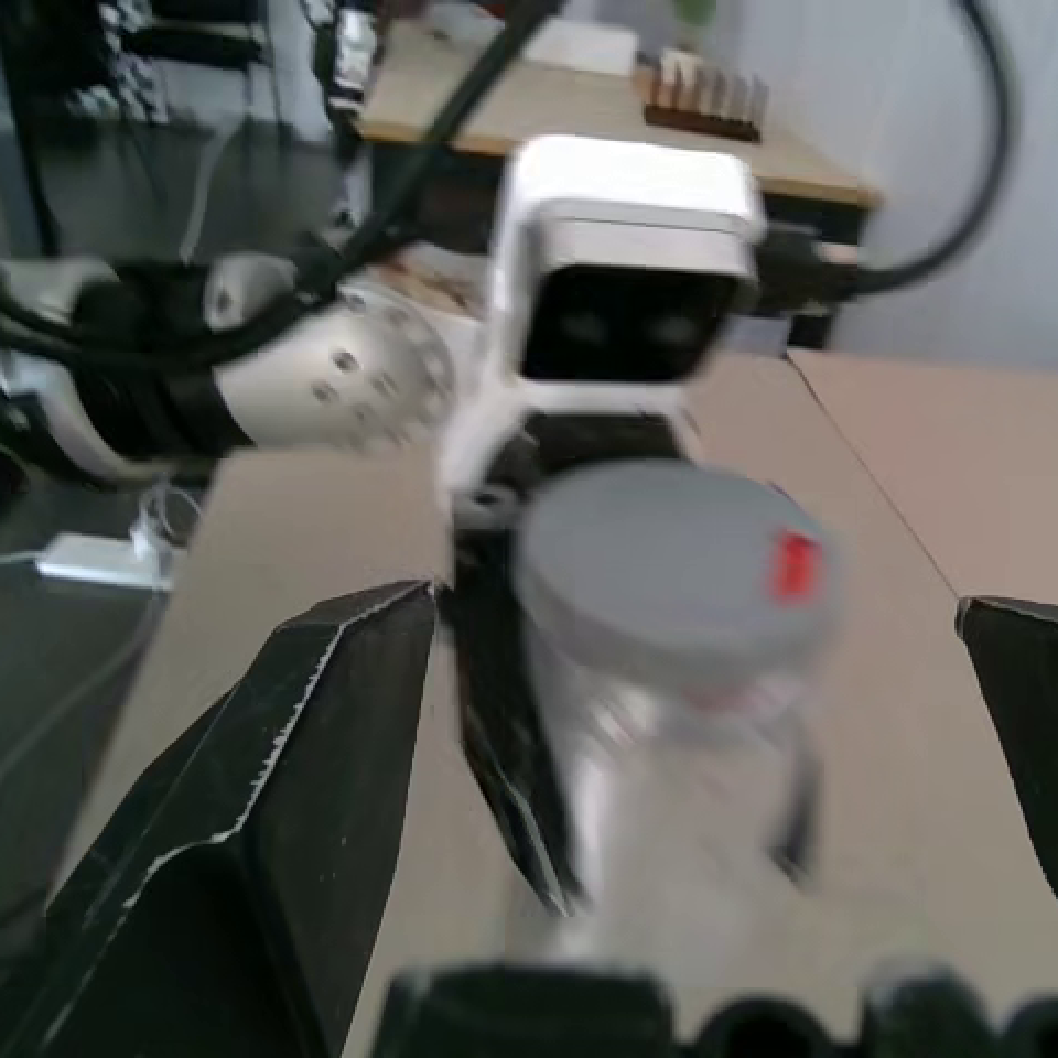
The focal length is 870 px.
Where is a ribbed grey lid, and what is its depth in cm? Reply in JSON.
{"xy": [668, 574], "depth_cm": 11.9}
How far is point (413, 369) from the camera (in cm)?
24.7
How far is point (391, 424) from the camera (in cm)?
25.7
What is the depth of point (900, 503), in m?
0.556
